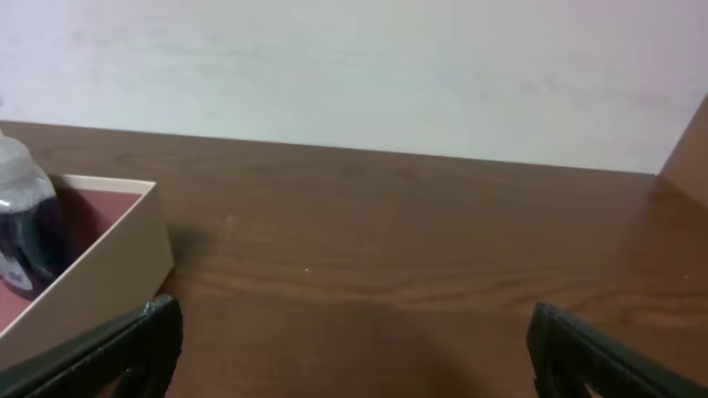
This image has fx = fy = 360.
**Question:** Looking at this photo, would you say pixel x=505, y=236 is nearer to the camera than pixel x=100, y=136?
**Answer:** Yep.

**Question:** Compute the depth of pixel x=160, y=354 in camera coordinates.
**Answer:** 8.8 cm.

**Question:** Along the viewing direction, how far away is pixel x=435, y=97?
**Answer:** 55.8 cm.

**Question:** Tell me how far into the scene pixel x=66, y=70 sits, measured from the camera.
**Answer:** 55.5 cm.

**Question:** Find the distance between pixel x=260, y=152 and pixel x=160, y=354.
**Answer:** 51.2 cm.

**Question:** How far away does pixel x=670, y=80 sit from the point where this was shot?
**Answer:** 54.2 cm.

